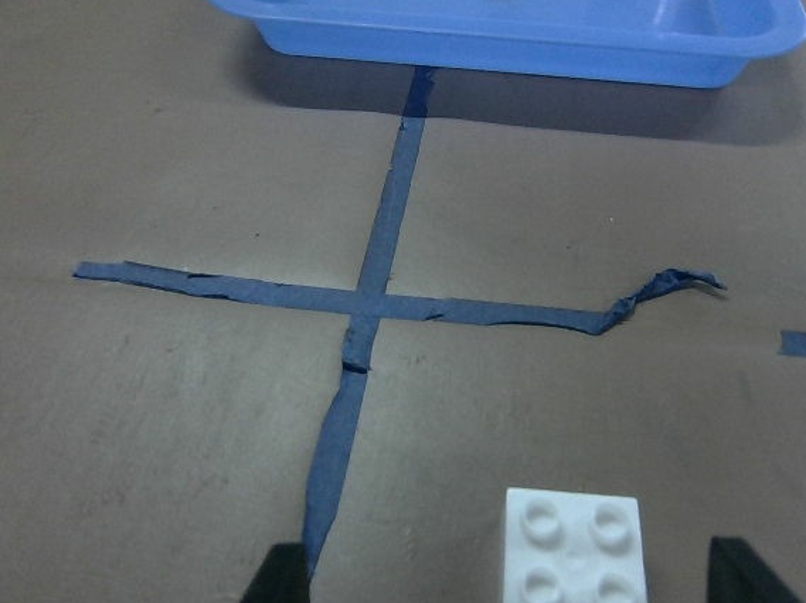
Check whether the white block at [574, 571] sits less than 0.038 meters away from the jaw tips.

yes

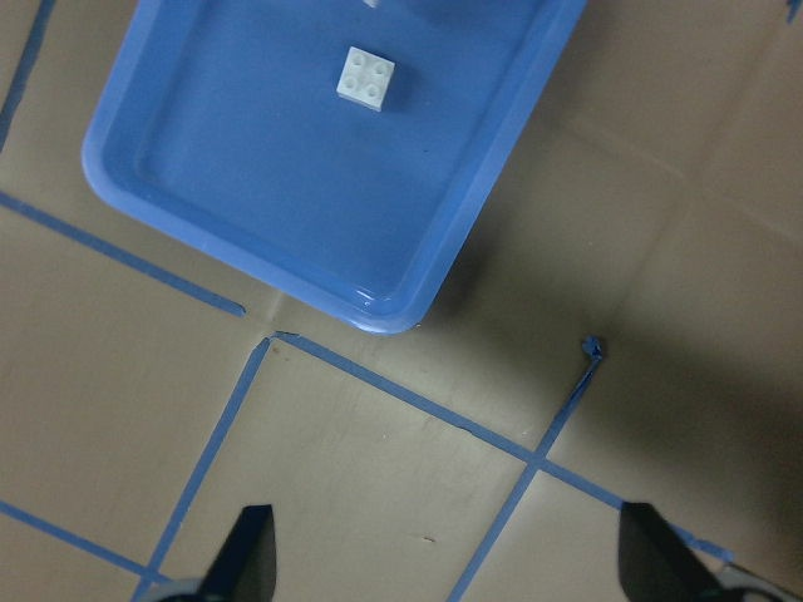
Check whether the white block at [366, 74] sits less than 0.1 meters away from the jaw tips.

no

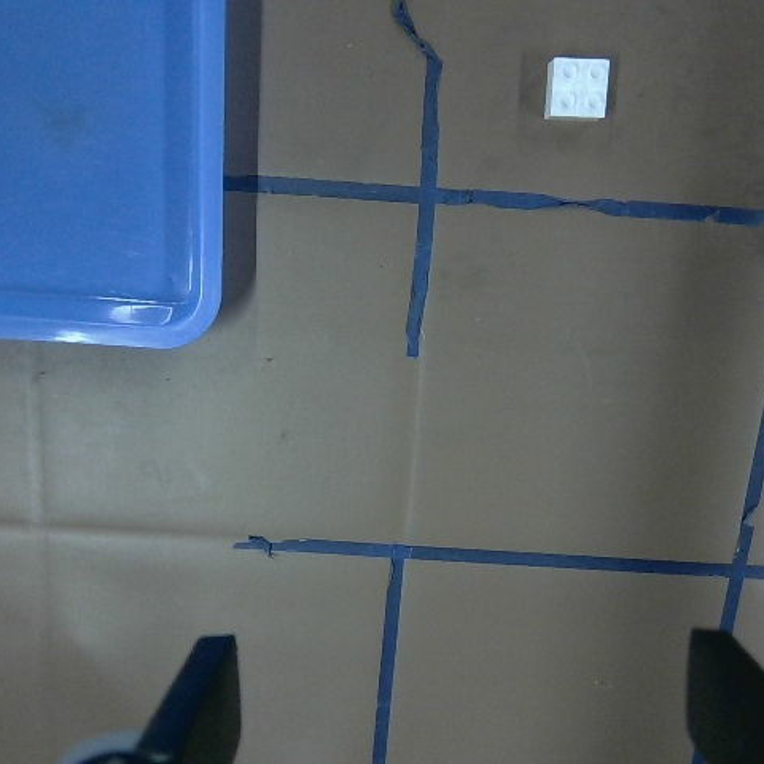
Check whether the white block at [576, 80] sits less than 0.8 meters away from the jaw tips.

yes

